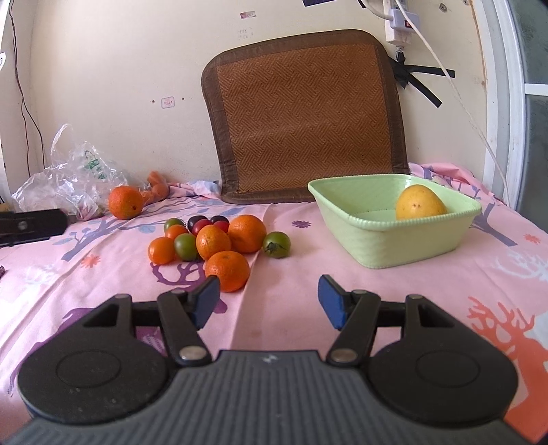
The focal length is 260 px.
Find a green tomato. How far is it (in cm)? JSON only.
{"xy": [276, 244], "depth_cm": 24.7}
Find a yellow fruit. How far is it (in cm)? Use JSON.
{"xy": [417, 201], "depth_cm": 22.5}
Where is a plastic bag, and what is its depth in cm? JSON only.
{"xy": [78, 181], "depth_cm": 45.3}
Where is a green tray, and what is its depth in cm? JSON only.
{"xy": [356, 206], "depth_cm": 34.7}
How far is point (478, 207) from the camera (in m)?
0.195
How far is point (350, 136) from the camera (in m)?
0.461
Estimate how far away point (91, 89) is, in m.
0.495
